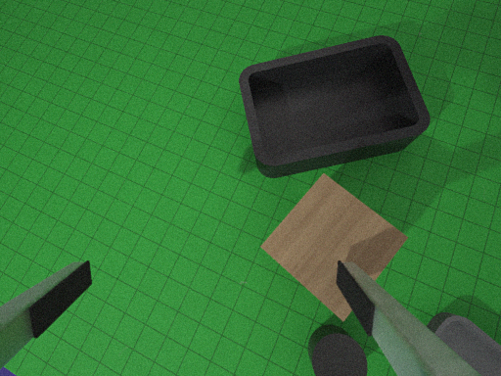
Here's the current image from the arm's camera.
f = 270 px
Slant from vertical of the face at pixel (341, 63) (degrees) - 0 degrees
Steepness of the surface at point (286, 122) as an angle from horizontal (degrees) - 0 degrees
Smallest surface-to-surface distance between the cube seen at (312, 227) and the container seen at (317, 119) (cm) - 1.7 cm
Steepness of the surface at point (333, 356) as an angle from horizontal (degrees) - 0 degrees
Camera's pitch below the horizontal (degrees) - 74 degrees
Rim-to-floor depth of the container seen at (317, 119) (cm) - 1.9 cm
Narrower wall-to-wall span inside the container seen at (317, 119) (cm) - 6.1 cm
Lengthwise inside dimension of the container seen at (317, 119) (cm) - 9.4 cm
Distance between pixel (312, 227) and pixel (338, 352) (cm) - 6.7 cm
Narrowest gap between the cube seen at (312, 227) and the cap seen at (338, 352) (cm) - 1.1 cm
